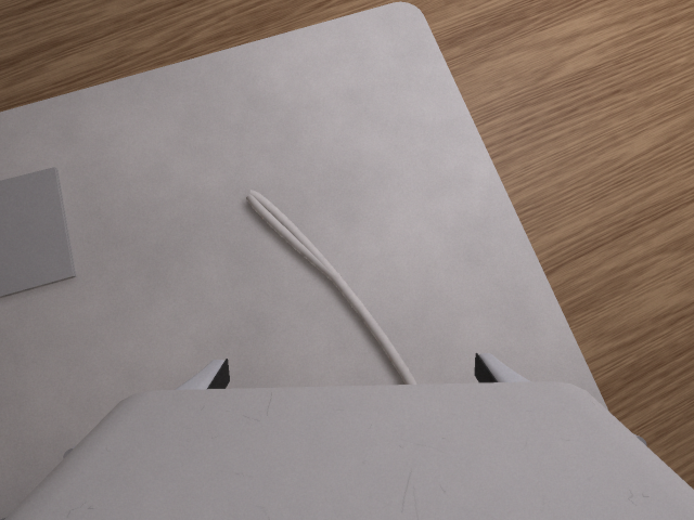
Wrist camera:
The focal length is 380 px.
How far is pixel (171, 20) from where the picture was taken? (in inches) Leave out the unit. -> 10.3
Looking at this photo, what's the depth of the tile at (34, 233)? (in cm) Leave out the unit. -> 22.5
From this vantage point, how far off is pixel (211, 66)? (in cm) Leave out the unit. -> 25.5
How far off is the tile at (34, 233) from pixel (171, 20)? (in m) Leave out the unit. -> 0.165
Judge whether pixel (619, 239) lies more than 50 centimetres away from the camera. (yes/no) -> No
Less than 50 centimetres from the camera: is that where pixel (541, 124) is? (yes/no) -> Yes
